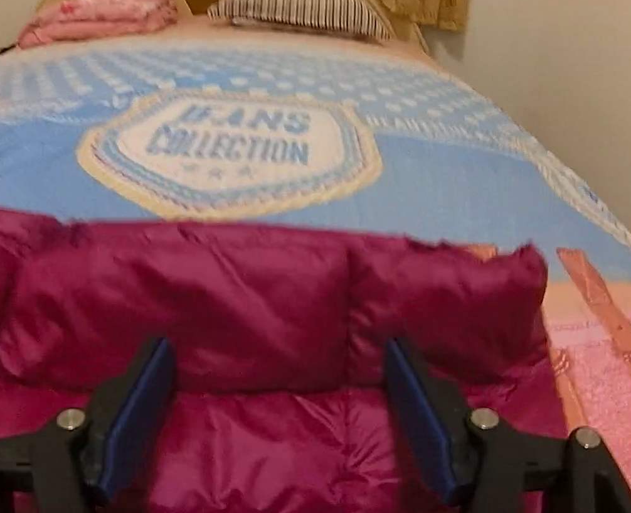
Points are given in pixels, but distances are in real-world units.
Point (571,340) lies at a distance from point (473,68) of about one hundred seventy-six centimetres.
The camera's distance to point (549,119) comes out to one hundred forty-six centimetres.
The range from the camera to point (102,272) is eleven centimetres.
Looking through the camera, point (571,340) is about twenty-four centimetres away.
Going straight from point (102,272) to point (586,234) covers forty-eight centimetres.
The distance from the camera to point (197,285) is eleven centimetres.
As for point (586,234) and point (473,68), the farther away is point (473,68).
